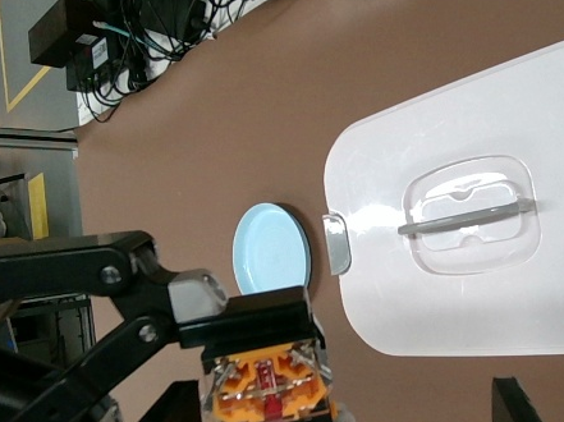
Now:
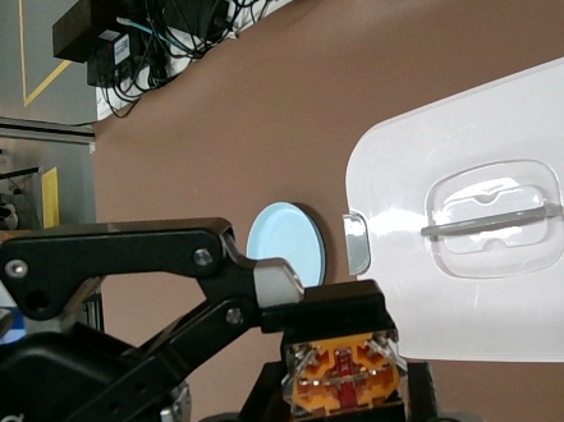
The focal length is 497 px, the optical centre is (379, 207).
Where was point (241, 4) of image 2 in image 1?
[217, 4]
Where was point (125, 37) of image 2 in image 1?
[103, 41]
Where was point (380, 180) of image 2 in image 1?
[357, 180]
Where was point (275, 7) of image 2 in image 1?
[252, 6]
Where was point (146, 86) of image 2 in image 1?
[126, 89]
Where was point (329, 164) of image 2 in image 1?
[310, 163]
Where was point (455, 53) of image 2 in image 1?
[431, 48]
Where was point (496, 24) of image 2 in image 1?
[470, 19]
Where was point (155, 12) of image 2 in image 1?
[131, 14]
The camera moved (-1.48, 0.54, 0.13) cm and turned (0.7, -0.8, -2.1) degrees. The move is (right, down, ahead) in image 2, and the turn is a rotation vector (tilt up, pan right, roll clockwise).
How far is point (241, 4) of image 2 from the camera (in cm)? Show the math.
Match in image 1: (217, 4)
Lens distortion: small
With the camera's turn undone = (217, 4) rotated by (-0.7, 0.8, 2.1) degrees = (233, 6)
Disparity in x = 233 - 241 = -8 px, too small to triangulate
Estimated depth ~ 90.7 cm
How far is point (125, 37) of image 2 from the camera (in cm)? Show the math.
Match in image 1: (103, 41)
Lens distortion: small
With the camera's turn undone = (103, 41) rotated by (-0.7, 0.8, 2.1) degrees = (119, 39)
Disparity in x = 119 - 125 = -6 px, too small to triangulate
Estimated depth ~ 110.7 cm
